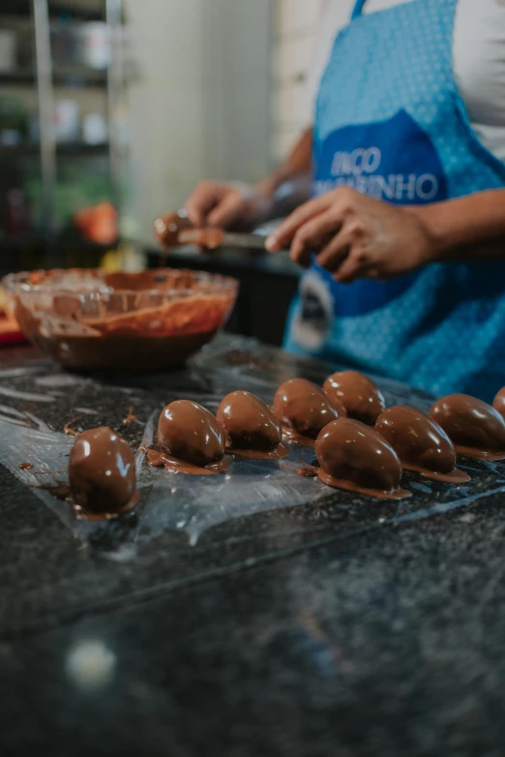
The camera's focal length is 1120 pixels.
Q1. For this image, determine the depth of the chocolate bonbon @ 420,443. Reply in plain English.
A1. Depth: 738 millimetres.

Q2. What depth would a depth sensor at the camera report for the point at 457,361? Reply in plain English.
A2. 1026 millimetres or so.

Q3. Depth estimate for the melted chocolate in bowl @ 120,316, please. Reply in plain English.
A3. 954 millimetres, roughly.

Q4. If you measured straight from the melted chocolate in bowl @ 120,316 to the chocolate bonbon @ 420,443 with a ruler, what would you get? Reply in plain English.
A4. Best guess: 325 millimetres.

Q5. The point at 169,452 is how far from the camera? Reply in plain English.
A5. Its depth is about 748 millimetres.

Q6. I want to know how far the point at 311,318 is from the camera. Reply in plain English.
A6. The depth is 1171 millimetres.

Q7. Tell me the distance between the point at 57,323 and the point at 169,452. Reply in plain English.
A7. About 250 millimetres.

